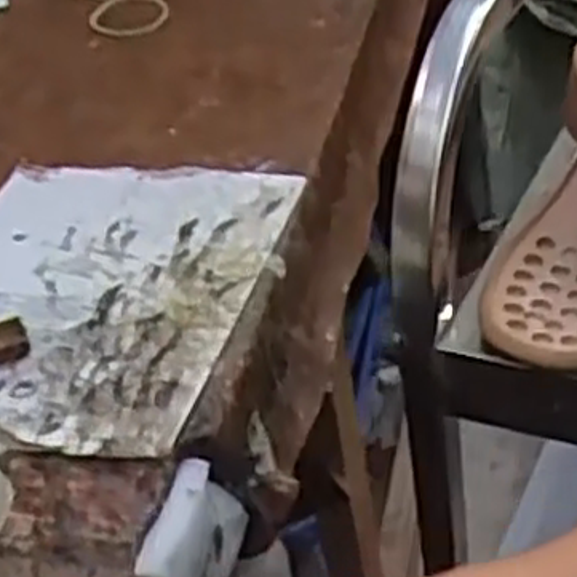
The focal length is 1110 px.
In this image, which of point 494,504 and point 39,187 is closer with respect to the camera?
point 39,187

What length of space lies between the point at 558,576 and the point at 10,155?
70.1 centimetres

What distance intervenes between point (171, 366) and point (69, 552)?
137 mm

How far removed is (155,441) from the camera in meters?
0.627

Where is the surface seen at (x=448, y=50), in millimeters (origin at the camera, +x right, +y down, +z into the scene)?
(88, -131, 617)

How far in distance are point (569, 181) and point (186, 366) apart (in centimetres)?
26.5

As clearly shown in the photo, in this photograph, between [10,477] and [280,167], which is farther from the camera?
[280,167]

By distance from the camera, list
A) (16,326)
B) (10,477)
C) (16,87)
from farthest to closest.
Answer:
(16,87)
(16,326)
(10,477)

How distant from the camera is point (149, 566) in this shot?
58.0 centimetres

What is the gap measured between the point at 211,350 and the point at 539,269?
0.671 ft

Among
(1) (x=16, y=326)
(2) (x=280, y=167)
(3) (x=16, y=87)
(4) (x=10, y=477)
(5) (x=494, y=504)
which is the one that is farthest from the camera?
(5) (x=494, y=504)

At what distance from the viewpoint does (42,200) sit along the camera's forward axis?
85.7 centimetres

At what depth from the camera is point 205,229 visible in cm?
80.0

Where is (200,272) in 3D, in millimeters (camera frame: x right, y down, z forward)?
(-59, -10, 761)

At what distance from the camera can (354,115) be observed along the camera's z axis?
93.3cm

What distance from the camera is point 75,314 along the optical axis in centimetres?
74.4

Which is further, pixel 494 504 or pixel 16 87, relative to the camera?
pixel 494 504

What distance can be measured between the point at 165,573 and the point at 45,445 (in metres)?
0.114

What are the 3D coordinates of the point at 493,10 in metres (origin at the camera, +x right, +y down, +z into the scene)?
(0.115, -0.155, 0.625)

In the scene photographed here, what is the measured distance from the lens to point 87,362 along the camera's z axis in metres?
0.701

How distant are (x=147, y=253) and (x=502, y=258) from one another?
26.5 centimetres

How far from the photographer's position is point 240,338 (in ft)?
2.292

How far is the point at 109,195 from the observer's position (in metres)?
0.851
